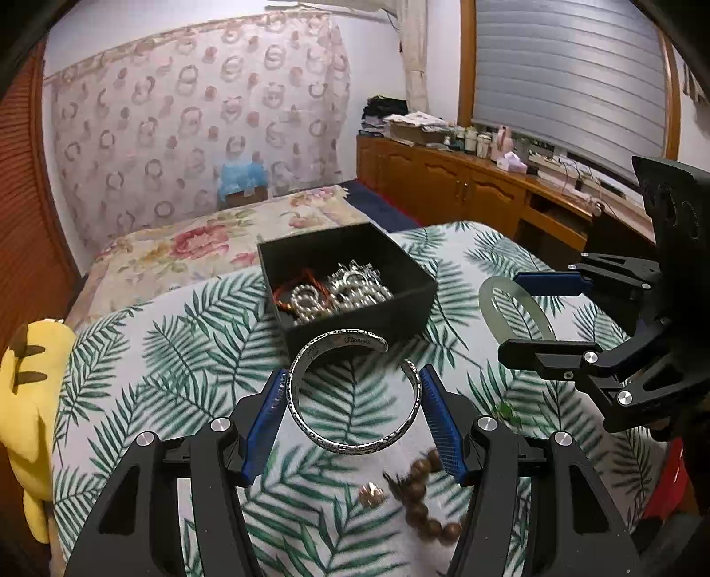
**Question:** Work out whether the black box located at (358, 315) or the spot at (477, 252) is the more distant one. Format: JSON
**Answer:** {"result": "spot at (477, 252)"}

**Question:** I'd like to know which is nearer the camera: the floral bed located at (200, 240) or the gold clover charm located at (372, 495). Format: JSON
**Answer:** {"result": "gold clover charm"}

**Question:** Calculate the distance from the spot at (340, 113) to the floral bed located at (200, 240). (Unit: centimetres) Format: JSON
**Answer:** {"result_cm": 155.0}

